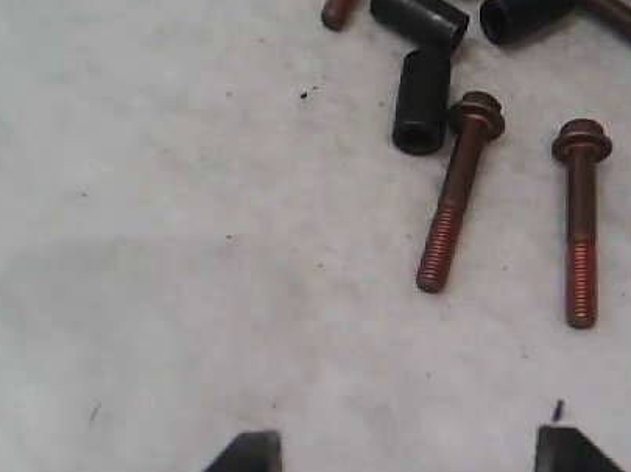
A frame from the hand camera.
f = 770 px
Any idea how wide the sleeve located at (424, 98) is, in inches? 0.7 inches
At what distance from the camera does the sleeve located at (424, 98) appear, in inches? 10.1 inches
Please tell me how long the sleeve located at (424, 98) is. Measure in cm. 3.9 centimetres
